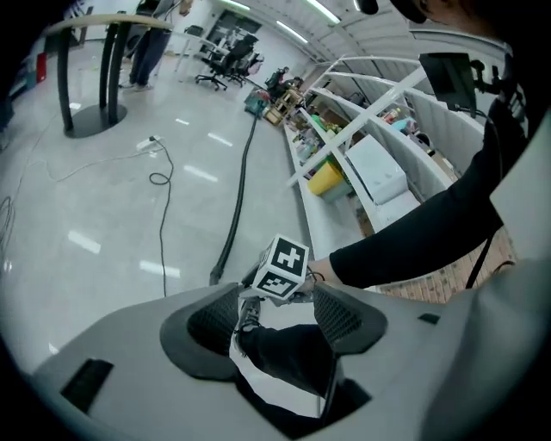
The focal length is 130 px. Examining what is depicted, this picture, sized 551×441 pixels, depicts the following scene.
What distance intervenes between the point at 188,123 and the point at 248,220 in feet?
3.616

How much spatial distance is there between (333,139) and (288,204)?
77.2cm

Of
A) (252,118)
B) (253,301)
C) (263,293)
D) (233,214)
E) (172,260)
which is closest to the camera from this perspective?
(263,293)

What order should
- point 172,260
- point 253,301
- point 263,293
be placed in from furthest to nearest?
point 253,301 → point 172,260 → point 263,293

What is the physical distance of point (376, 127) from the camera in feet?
2.750

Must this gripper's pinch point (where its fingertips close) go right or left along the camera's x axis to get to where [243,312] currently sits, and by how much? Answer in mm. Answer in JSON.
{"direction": "left", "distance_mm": 164}

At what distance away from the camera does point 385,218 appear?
693mm

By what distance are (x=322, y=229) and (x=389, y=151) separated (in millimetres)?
1187

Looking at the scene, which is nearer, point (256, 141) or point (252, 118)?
point (256, 141)

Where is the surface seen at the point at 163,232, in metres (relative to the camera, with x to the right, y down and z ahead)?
(-0.530, 0.059, 0.491)

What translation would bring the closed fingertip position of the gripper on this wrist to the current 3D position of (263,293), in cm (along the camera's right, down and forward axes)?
(-3.0, 7.1, 9.3)

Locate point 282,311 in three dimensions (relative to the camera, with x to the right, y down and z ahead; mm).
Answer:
(35, 542, 680)

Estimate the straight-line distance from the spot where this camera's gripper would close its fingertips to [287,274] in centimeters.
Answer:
6.7

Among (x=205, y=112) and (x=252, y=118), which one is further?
(x=252, y=118)

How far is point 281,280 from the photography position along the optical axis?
177mm

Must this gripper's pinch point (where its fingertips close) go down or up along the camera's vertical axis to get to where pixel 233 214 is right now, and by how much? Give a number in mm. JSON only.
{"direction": "up", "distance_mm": 93}

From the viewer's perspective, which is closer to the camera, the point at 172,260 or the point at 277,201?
the point at 172,260

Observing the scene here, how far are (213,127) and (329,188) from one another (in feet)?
4.407

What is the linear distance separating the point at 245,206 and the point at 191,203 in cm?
35.8

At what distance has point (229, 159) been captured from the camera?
101.4 cm

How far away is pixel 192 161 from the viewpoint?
2.520 ft

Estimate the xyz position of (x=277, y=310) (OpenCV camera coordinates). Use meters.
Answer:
(0.004, 0.523, 0.665)

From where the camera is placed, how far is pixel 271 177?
1.293 m

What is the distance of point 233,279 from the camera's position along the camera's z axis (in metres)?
0.610

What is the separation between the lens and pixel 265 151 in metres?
1.505

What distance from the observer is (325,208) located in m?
1.316

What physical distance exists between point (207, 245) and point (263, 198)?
1.971 ft
